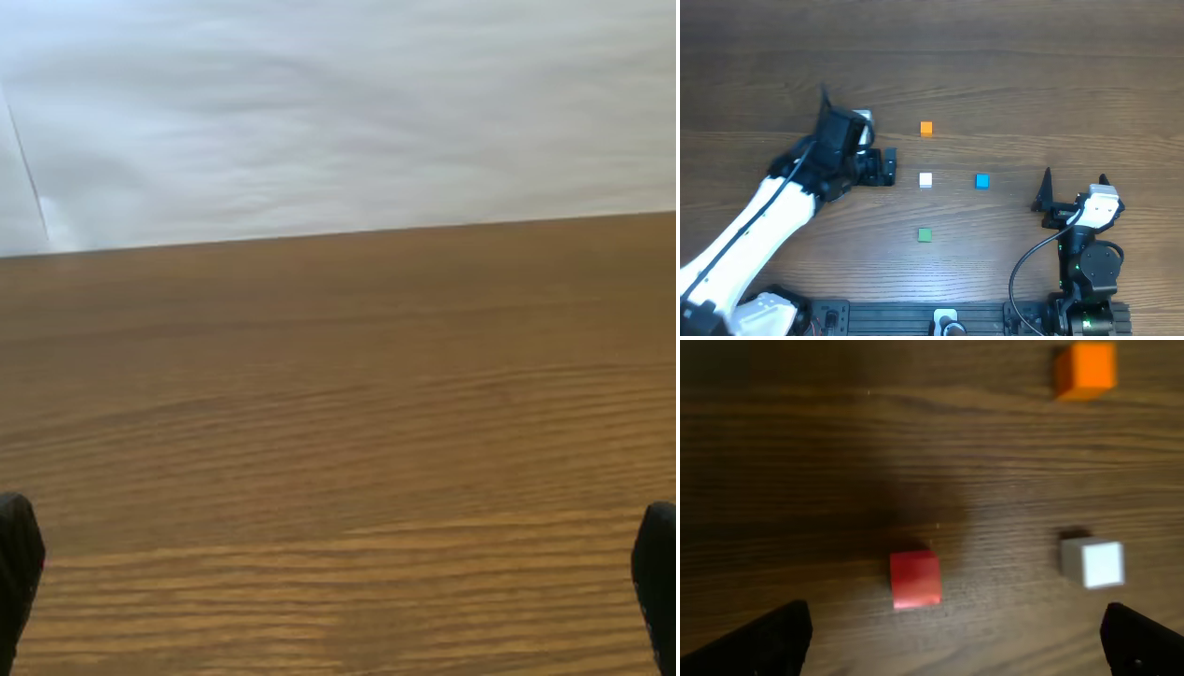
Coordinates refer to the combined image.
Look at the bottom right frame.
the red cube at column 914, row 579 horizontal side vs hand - Left.
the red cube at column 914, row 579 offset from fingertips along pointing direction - 2.3 in.
